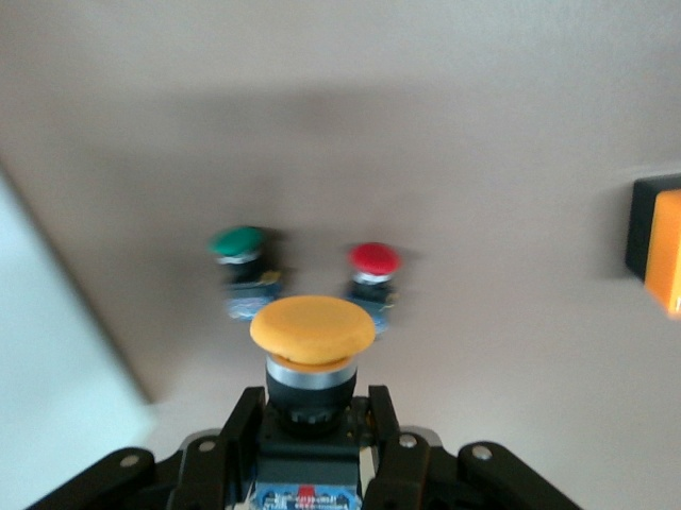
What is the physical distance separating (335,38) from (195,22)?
0.327 ft

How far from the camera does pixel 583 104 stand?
26.8cm

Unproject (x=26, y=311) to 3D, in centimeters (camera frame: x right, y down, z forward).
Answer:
(-27.6, 4.8, 35.5)

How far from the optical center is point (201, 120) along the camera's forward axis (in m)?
0.315

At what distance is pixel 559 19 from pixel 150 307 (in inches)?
16.20

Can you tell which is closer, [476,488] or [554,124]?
[476,488]

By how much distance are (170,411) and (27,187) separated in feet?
0.919

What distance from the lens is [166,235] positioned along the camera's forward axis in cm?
36.8

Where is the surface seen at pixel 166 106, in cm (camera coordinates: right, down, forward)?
(-13.5, -11.5, 31.4)

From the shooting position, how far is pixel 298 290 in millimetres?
372

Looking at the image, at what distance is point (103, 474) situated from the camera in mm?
101

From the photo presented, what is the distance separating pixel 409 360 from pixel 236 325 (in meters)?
0.169

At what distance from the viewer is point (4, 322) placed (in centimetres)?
33.6

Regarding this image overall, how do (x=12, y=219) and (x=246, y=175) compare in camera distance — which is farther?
(x=12, y=219)

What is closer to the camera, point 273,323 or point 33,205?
point 273,323

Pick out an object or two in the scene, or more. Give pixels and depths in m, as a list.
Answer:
- yellow button [311, 333]: 0.122 m

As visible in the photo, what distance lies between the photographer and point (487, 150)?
29.1 centimetres

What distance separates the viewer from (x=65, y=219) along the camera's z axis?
0.377m
